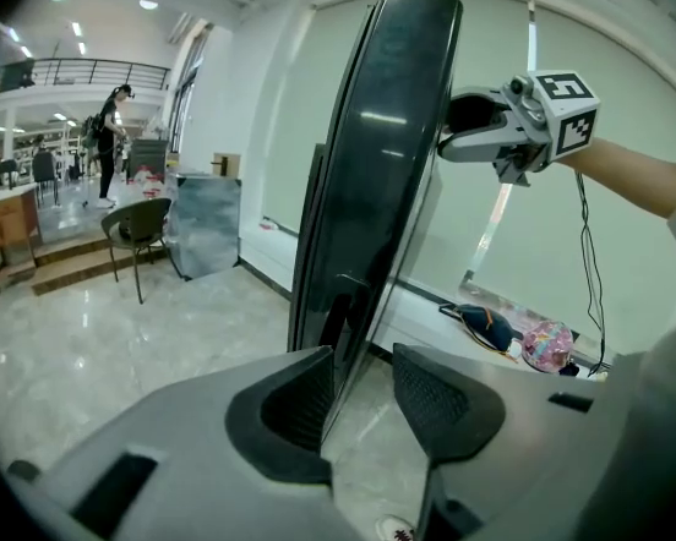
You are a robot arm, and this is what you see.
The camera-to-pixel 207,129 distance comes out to 63.1 in.
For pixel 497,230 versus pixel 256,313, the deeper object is pixel 256,313.
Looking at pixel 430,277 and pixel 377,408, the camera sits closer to pixel 377,408.
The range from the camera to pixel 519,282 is 29.3 in.
